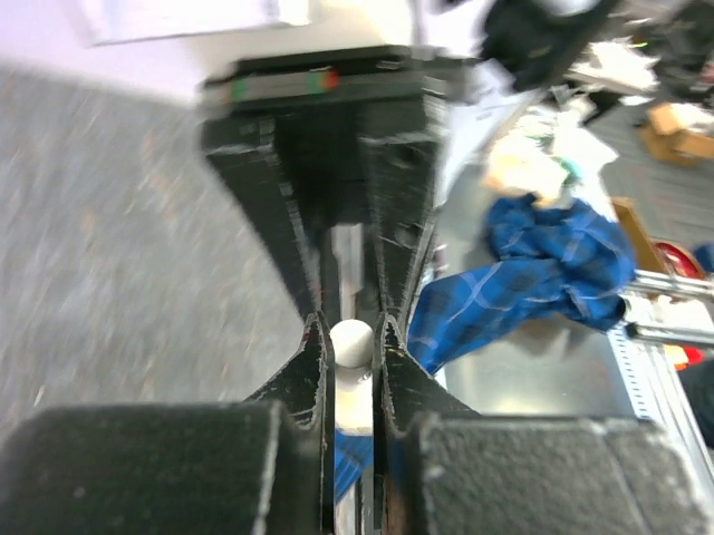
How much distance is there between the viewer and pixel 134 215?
0.61m

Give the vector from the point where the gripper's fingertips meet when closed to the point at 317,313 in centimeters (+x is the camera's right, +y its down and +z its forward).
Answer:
(-1.6, -0.2, 1.8)

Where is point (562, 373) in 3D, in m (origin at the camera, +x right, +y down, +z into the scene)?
(0.318, 0.167, 0.693)

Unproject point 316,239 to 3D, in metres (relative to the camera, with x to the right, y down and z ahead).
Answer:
(-0.018, -0.011, 0.163)

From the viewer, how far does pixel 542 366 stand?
68.8 cm

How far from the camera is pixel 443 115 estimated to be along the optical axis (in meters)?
0.11

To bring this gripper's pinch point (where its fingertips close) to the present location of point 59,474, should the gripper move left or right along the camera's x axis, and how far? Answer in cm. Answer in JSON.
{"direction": "left", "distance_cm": 2.0}

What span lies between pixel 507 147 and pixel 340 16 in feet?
2.51

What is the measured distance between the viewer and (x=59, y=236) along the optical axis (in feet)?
1.83

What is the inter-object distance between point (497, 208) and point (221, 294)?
51.5cm

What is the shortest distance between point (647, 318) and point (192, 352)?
2.530 feet

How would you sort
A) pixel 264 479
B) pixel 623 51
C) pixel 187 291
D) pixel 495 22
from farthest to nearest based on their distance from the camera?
pixel 623 51 → pixel 187 291 → pixel 495 22 → pixel 264 479

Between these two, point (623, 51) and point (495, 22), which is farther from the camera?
point (623, 51)

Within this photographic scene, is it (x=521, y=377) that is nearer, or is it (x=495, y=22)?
(x=495, y=22)

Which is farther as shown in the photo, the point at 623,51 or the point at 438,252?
the point at 623,51

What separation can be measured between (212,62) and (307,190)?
0.05m

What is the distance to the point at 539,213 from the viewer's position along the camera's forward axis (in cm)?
80.0

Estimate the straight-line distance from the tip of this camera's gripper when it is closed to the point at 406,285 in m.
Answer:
0.02

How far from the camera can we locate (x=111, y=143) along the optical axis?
65.6cm

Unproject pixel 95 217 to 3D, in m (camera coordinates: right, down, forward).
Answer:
(-0.363, -0.070, 0.587)

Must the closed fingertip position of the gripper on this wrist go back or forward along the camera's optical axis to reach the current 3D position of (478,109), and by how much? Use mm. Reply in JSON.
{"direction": "forward", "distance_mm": 309}

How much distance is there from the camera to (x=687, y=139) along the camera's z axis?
269.8 centimetres

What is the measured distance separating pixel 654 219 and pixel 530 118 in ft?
6.46

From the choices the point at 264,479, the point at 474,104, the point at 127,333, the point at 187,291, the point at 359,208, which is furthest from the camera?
the point at 187,291

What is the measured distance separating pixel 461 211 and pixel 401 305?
67.8cm

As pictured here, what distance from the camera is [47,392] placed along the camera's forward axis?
1.537 ft

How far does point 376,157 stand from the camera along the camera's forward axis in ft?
0.40
